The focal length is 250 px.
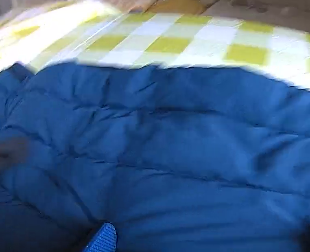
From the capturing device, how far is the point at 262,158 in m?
0.123

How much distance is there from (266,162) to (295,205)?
0.028 metres

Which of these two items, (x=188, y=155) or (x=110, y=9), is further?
(x=110, y=9)

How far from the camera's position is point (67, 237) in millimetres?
110

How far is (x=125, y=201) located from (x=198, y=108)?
0.074 metres

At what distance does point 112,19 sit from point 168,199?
44.8cm

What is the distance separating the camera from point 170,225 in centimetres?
10.7

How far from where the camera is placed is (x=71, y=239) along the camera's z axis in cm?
10.9

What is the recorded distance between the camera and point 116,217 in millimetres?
115

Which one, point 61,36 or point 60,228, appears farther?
point 61,36

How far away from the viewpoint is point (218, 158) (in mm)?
127

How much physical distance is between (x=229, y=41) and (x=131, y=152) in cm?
26.9

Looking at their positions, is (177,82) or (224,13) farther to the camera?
(224,13)

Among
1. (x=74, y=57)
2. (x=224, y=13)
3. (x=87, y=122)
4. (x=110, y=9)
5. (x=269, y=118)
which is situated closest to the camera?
(x=269, y=118)

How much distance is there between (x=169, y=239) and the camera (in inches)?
4.06

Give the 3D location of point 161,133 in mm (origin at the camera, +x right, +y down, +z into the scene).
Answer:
(4, 4, 146)

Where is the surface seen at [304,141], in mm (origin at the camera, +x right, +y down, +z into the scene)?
(84, 8, 124)

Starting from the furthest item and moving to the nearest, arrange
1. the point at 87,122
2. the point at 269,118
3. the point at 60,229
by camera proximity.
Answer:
the point at 87,122 > the point at 269,118 > the point at 60,229

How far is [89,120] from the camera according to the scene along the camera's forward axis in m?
0.171

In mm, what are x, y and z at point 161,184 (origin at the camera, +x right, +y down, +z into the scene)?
(3, 29, 123)

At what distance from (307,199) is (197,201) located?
5.5 cm

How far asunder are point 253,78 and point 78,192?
0.132 meters

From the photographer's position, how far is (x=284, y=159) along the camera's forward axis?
119 millimetres
